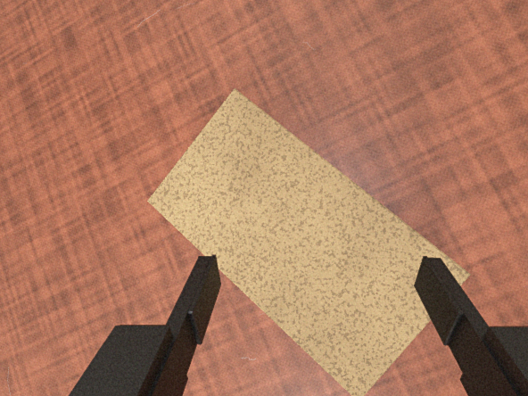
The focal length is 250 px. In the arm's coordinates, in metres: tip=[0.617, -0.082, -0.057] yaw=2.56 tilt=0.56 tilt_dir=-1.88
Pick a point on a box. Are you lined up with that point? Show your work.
Box: at (301, 242)
Spot straight below the gripper: (322, 257)
Gap right in the image ≈ -0.011 m
Gap up in the image ≈ 0.007 m
Image right, in the arm's axes = (cos(yaw), sin(yaw)) = (cos(2.56), sin(2.56)) = (-0.836, 0.549)
Image up, in the arm's axes = (-sin(yaw), cos(yaw)) = (-0.549, -0.836)
Move = gap right × image right + gap up × image up = -0.011 × (-0.836, 0.549) + 0.007 × (-0.549, -0.836) = (0.005, -0.012) m
Target = tip + move = (0.617, -0.082) + (0.005, -0.012) = (0.622, -0.094) m
Distance to move = √(0.005² + (-0.012)²) = 0.013 m
Lined up (within 0.02 m)? 0.013 < 0.02, so yes
